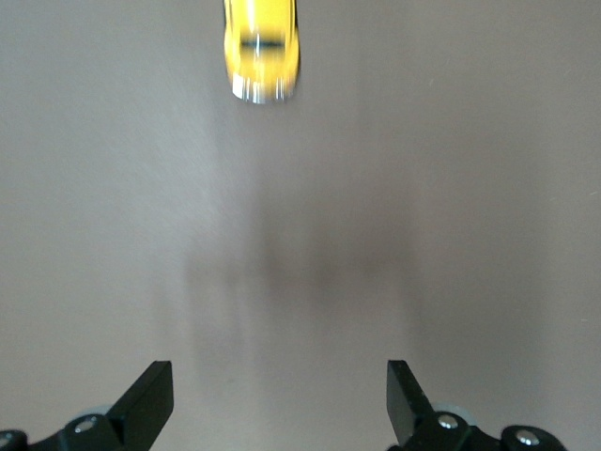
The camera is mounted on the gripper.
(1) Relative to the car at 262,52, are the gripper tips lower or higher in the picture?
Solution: Lower
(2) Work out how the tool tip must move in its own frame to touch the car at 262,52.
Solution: Left 15 mm, then up 167 mm, then forward 77 mm
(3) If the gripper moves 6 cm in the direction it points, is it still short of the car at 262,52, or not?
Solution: Yep
